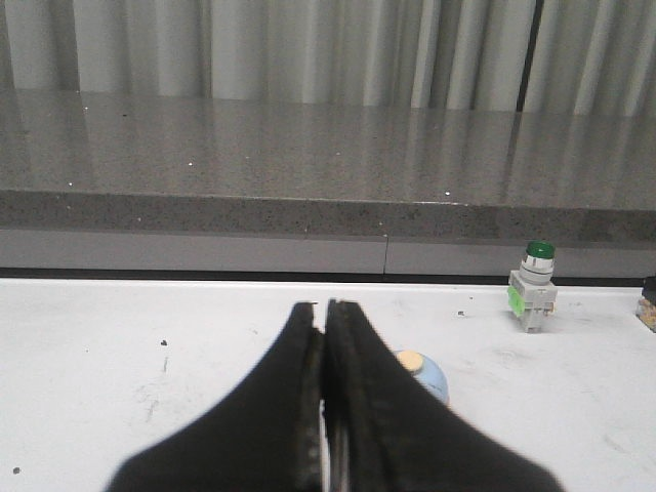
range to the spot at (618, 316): 0.512 meters
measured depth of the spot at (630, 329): 0.491 meters
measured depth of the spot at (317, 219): 0.520 meters
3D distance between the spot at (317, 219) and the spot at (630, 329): 0.324 meters
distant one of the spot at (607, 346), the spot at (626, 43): The spot at (626, 43)
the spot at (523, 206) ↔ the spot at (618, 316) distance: 0.144 meters
